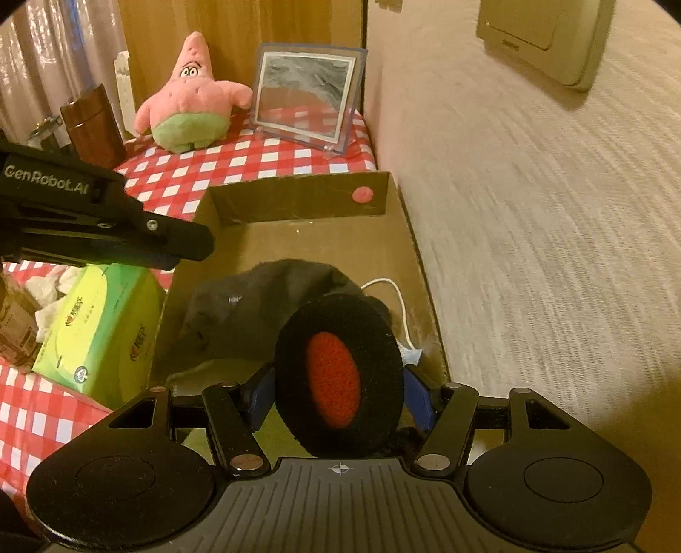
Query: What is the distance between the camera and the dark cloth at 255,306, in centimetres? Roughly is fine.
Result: 24 centimetres.
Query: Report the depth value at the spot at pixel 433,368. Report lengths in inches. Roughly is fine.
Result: 9 inches.
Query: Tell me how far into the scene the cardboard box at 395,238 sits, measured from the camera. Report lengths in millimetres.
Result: 333 millimetres.
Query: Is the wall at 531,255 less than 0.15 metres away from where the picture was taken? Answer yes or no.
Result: Yes.
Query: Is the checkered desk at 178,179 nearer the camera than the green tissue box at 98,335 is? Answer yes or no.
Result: No.
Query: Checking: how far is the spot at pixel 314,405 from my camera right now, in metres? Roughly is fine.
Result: 0.15 metres.
